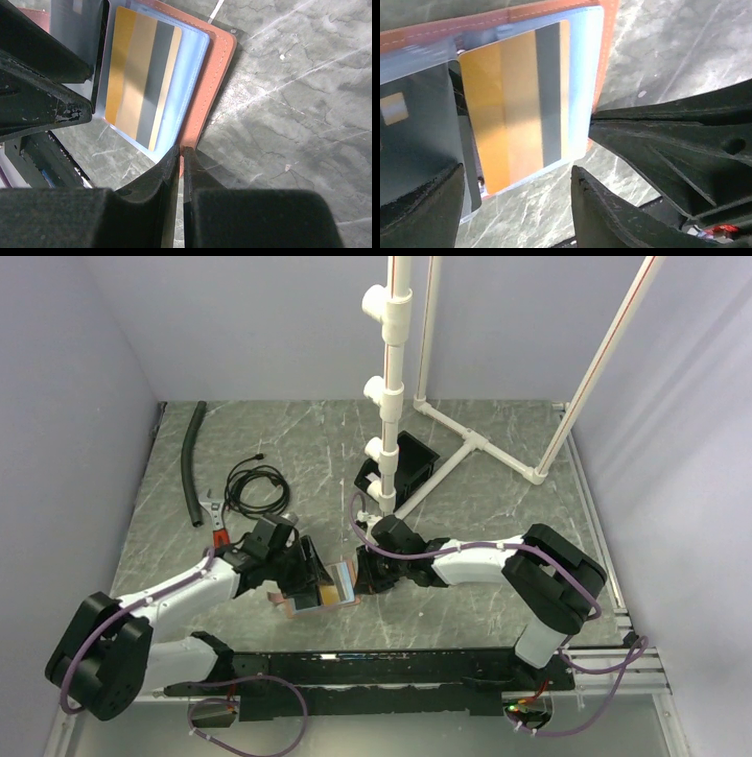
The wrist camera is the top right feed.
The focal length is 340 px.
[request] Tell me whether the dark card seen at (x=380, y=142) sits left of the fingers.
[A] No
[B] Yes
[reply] B
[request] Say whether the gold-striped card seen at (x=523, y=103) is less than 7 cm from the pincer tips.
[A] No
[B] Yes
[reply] B
